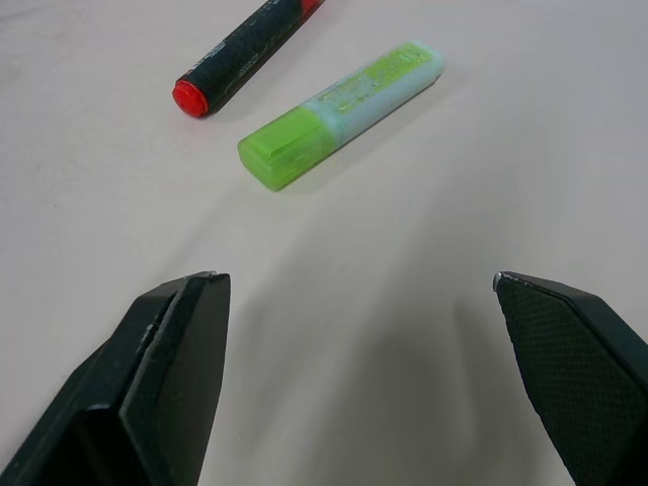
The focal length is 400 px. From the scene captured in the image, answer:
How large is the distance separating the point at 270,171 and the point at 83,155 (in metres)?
0.090

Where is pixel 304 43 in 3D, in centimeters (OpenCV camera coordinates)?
(-0.8, -10.7, 21.3)

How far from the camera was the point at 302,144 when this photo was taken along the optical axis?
15.8 cm

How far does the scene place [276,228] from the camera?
156 millimetres

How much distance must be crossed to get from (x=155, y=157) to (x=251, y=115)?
47mm

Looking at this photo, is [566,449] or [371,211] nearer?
[566,449]

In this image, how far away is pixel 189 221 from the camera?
0.517ft

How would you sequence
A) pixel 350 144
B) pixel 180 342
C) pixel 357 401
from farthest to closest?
pixel 350 144
pixel 357 401
pixel 180 342

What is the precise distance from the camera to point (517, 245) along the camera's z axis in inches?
5.93

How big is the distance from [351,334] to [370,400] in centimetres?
2.2

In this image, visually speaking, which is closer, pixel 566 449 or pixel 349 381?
pixel 566 449

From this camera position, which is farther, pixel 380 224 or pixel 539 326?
pixel 380 224

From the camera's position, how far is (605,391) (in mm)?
63

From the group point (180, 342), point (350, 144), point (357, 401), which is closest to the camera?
point (180, 342)

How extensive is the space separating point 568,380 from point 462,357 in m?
0.056

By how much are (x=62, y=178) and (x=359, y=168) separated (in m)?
0.127

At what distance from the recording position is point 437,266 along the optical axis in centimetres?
14.6

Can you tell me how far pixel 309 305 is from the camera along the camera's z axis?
0.454 ft

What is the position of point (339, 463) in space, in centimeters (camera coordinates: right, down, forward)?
(0.6, 6.2, 11.2)

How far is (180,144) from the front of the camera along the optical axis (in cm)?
17.9

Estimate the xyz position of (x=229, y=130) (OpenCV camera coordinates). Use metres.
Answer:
(-0.041, -0.052, 0.182)

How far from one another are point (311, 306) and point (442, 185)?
3.00 inches

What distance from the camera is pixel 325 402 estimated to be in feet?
0.396
